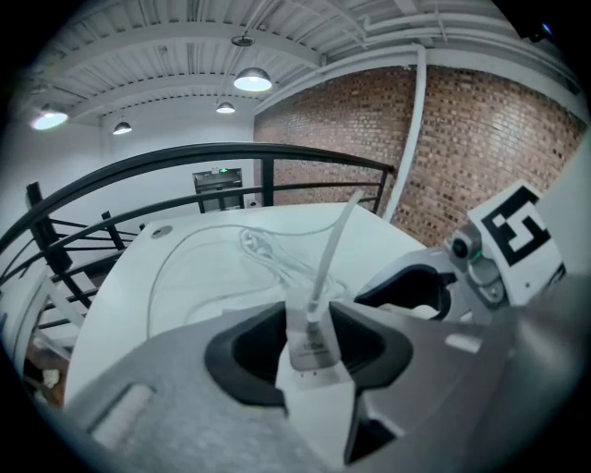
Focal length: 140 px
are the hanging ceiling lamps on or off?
At least some of the hanging lamps are on.
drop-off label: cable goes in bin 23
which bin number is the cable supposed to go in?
The cable goes in bin 23.
Check whether the distance from the camera to the white pipe at (411, 128) exceeds 0.54 meters.
yes
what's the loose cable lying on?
The cable is lying on the white tabletop.
The point at (266, 149) closer than the point at (186, 190)?
yes
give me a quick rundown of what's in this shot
A fisheye view of a white table with a white cable on it, grey gripper-like hardware with a black-and-white marker in front, and a black railing, brick wall and hanging lamps behind.
